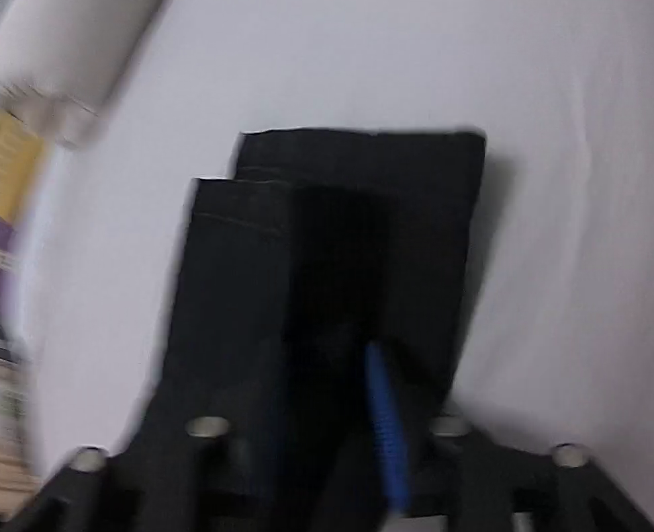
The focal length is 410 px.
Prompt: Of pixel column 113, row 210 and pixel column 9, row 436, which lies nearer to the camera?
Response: pixel column 113, row 210

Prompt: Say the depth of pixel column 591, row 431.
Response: 0.111 m

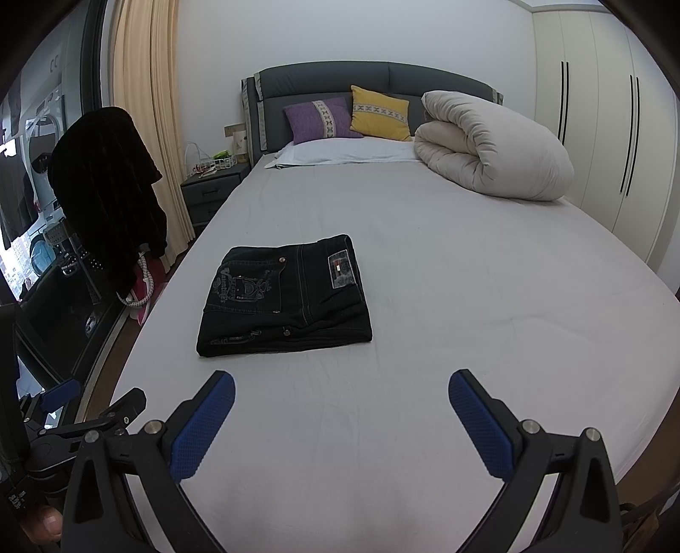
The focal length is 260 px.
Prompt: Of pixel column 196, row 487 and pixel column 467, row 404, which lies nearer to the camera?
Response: pixel column 467, row 404

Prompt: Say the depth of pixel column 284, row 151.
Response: 1.469 m

